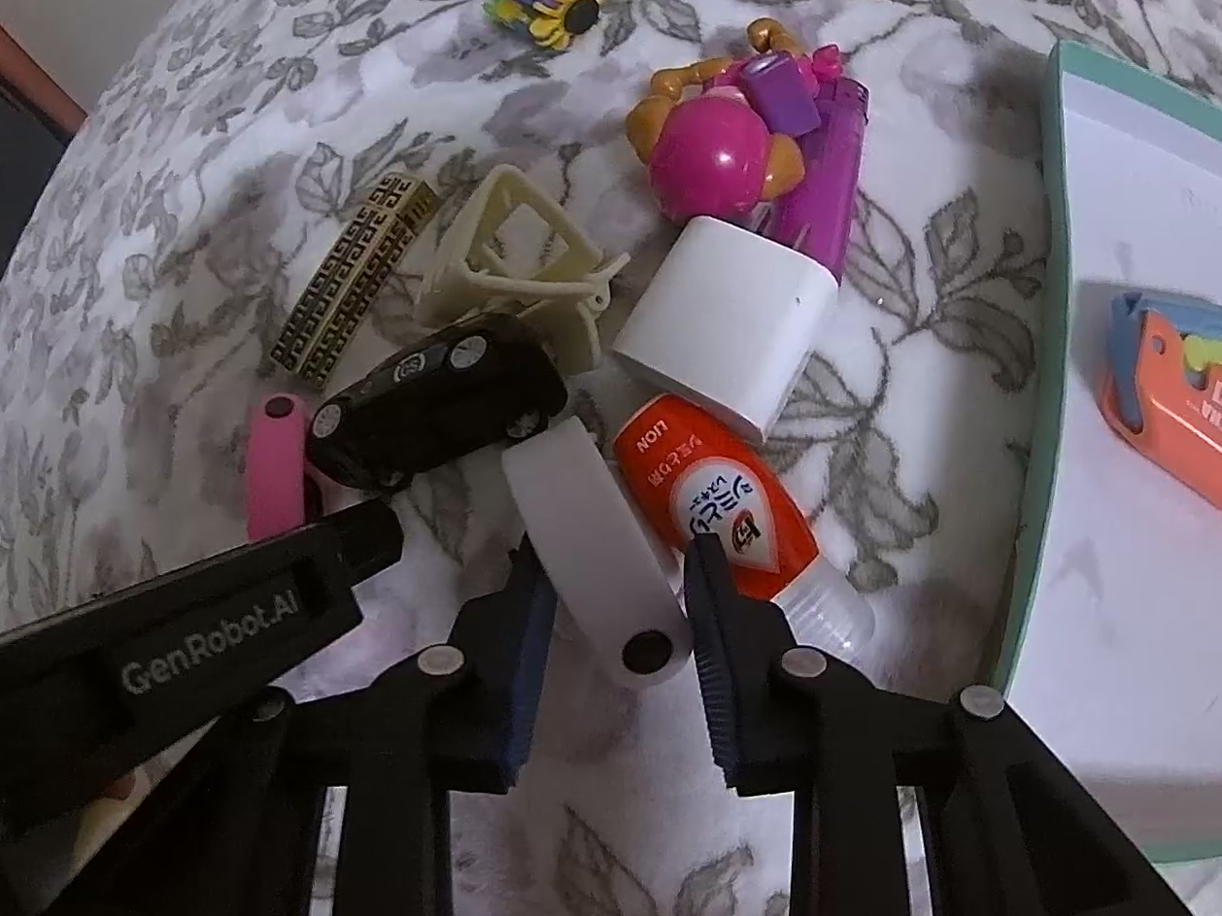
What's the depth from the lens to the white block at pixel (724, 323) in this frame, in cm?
Around 13.1 cm.
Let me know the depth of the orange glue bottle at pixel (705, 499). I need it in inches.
Around 5.0 in.
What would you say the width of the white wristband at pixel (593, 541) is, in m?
Around 0.019 m.
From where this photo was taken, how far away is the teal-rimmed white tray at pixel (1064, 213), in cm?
Around 11.6 cm.
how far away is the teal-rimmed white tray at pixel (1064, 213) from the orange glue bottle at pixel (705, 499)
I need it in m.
Around 0.118 m.
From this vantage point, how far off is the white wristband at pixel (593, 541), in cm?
Around 10.5 cm.
